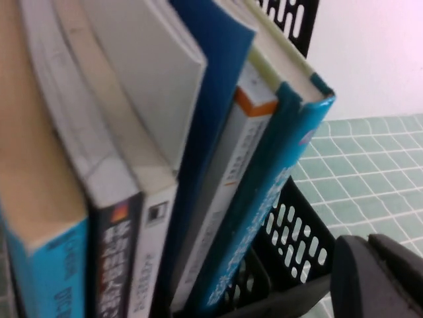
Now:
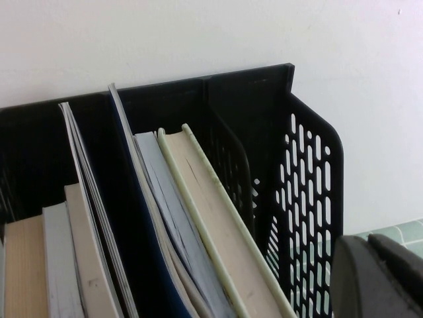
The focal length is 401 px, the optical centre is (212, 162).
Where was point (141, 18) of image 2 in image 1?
out of view
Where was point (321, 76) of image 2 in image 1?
out of view
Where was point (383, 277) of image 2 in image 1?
on the gripper
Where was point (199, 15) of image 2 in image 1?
out of view
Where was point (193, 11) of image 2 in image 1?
out of view
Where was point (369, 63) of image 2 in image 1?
out of view
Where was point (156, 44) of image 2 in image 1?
out of view
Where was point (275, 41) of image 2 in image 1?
out of view
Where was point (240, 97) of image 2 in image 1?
out of view
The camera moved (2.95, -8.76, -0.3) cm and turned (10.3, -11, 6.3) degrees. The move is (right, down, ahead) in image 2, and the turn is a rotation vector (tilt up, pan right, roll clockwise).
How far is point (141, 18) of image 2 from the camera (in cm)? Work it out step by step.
Same point in image 1: out of view, so can't triangulate
Estimated depth: about 32.7 cm
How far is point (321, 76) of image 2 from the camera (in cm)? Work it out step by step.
Same point in image 1: out of view, so can't triangulate
Estimated depth: about 42.5 cm
